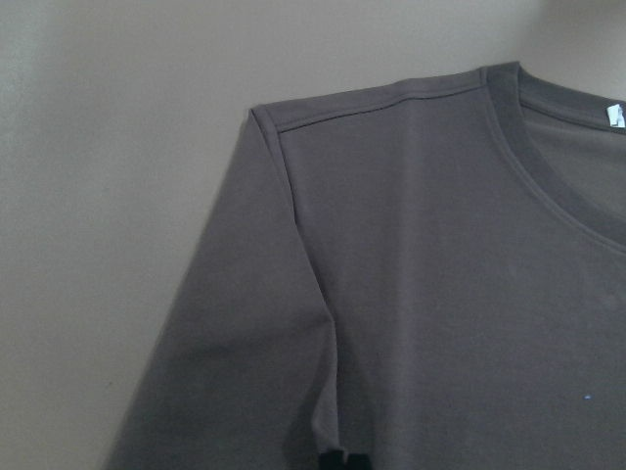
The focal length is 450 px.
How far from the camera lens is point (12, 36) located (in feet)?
0.82

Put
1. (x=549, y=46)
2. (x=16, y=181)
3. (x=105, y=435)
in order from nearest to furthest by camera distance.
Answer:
(x=105, y=435)
(x=16, y=181)
(x=549, y=46)

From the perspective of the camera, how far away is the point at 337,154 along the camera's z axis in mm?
243

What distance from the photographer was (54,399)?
0.19 m

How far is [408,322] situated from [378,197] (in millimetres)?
66

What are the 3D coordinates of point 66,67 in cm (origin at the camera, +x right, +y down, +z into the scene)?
(-13.4, -9.2, 24.5)

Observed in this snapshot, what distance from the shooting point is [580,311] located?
0.732 feet

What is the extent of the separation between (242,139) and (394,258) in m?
0.10

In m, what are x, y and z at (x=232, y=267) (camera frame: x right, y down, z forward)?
(-0.038, 0.014, 0.214)

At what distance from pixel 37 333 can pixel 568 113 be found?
11.93 inches

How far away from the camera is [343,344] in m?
0.21

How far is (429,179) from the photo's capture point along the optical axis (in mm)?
243

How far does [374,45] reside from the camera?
0.899 feet

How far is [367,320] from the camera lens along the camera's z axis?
21.1 centimetres

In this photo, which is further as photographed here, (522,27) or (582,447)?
(522,27)

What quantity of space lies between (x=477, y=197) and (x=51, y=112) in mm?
227

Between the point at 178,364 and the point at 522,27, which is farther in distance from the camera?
the point at 522,27

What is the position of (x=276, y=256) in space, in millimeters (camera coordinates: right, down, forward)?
(-18, 9, 218)

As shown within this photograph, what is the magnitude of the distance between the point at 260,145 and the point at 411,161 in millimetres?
81

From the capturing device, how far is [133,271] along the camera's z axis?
0.685 feet

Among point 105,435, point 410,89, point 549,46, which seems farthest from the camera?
point 549,46

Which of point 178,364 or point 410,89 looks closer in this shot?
point 178,364

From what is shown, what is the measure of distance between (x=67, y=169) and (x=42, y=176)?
0.01 m
